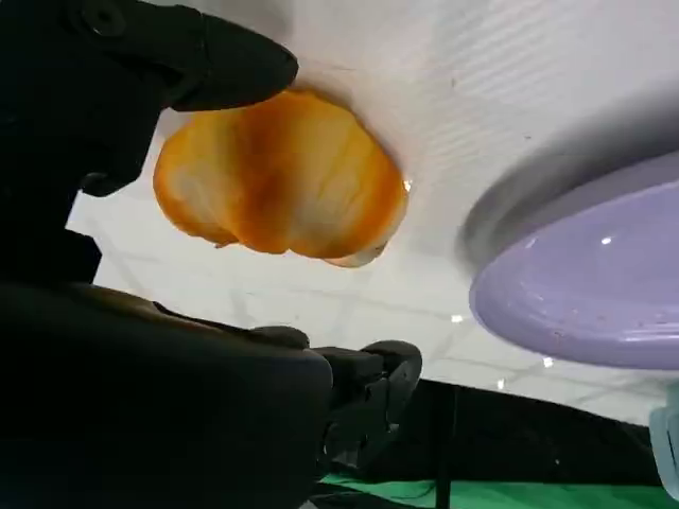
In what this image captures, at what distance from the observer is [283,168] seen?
0.475 feet

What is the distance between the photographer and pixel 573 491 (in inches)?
29.78

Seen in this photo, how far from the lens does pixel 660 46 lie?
0.387 feet

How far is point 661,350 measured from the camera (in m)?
0.253

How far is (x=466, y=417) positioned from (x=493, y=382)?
43.9cm

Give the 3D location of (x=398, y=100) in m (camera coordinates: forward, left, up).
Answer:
(0.149, -0.021, 0.057)

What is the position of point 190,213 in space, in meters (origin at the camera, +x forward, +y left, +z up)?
(0.161, 0.058, 0.017)

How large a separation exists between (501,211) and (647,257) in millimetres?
79

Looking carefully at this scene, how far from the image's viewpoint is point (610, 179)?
0.143 metres

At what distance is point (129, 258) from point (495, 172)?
0.258 m

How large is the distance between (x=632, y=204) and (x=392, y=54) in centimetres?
12.1

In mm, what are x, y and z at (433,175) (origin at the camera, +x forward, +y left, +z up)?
(182, -41, 36)

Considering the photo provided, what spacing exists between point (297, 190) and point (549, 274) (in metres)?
0.157

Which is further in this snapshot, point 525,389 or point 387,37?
point 525,389

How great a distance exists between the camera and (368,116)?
0.158 meters

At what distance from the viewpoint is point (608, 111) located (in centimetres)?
13.9

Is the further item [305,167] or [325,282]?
[325,282]

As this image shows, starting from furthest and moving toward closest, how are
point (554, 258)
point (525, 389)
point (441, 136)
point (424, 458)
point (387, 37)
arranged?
point (424, 458) > point (525, 389) > point (554, 258) > point (441, 136) > point (387, 37)

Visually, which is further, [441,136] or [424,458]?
[424,458]

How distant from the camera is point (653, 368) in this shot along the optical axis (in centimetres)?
25.3

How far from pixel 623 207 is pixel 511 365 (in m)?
0.239

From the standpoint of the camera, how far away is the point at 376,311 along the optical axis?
318 mm

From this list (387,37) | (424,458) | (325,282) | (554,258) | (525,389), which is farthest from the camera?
(424,458)
